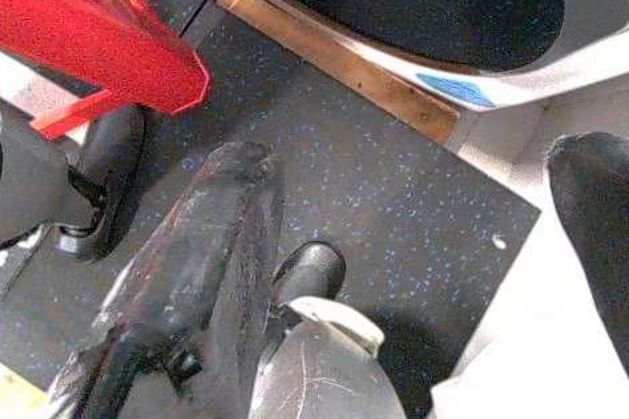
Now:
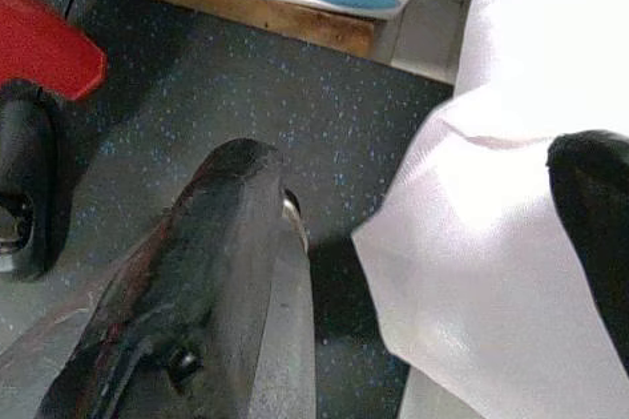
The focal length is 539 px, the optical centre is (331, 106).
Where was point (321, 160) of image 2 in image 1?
[378, 232]
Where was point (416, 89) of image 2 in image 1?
[486, 192]
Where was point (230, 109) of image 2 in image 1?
[308, 160]
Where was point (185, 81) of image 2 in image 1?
[274, 122]
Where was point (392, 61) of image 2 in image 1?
[464, 147]
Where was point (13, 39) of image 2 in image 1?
[146, 57]
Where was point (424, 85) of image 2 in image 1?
[495, 190]
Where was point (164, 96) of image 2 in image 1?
[251, 130]
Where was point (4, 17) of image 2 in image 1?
[146, 38]
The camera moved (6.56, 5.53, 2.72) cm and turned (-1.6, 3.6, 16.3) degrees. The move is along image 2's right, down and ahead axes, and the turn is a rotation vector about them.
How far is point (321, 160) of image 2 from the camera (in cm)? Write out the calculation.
In image 1: (378, 232)
Lens distortion: small
Corrected for the turn = (378, 232) rotated by (1.6, -3.6, -16.3) degrees = (375, 203)
Disparity in x = 375 - 321 = 54 px
Pixels from centre = 375 - 331 = 44 px
Depth = (focal length * move right - pixels from centre * move ahead) / disparity = (539 * 6.56 - 44 * 2.72) / 54 = (3535.84 - 119.68) / 54 = 3416.16 / 54 = 63.3 cm
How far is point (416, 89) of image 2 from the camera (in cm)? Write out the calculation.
In image 1: (486, 192)
Lens distortion: small
Corrected for the turn = (486, 192) rotated by (1.6, -3.6, -16.3) degrees = (465, 134)
Disparity in x = 465 - 416 = 49 px
Pixels from centre = 465 - 331 = 134 px
Depth = (focal length * move right - pixels from centre * move ahead) / disparity = (539 * 6.56 - 134 * 2.72) / 49 = (3535.84 - 364.48) / 49 = 3171.36 / 49 = 64.7 cm
